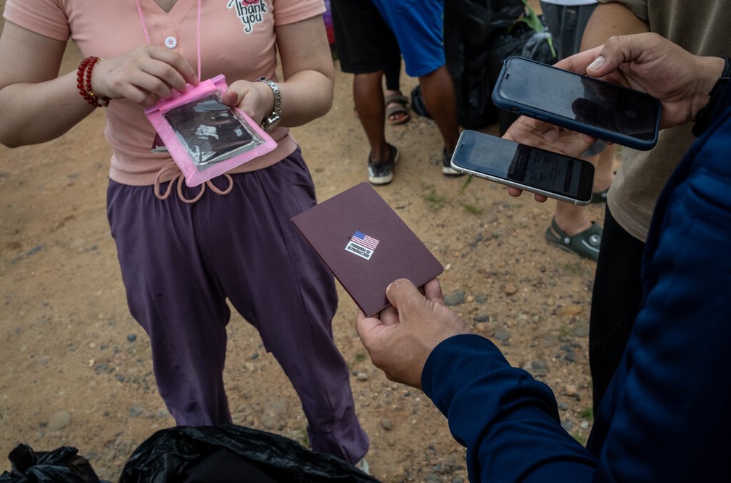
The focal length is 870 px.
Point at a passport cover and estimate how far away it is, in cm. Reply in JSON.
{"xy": [366, 246], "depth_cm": 101.8}
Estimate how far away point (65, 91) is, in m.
1.01
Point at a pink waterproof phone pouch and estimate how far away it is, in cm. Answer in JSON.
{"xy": [207, 132], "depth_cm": 100.9}
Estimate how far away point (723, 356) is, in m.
0.62
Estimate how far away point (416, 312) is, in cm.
89.3
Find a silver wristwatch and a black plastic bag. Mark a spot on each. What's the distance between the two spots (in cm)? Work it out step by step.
Silver wristwatch: at (275, 109), depth ≈ 107.1 cm
Black plastic bag: at (231, 457), depth ≈ 114.8 cm
Difference in the image plane ≈ 45.2 cm
Depth difference = 114.8 - 107.1 = 7.7 cm
Total distance = sqrt(difference in the image plane^2 + depth difference^2) = sqrt(45.2^2 + 7.7^2) = 45.9 cm
